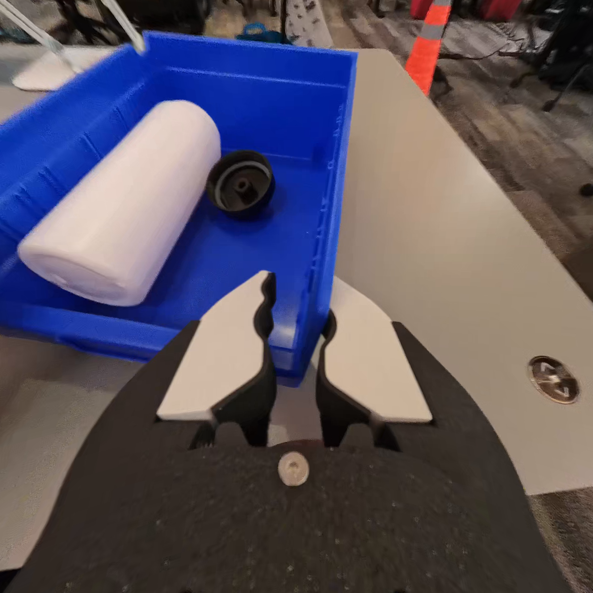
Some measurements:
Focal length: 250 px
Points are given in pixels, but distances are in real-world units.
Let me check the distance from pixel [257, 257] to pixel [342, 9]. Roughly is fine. 15 feet.
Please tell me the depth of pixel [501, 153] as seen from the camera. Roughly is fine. 5 feet.
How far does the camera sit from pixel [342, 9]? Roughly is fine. 10 feet.
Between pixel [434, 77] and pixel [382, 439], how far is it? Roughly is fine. 10 feet.
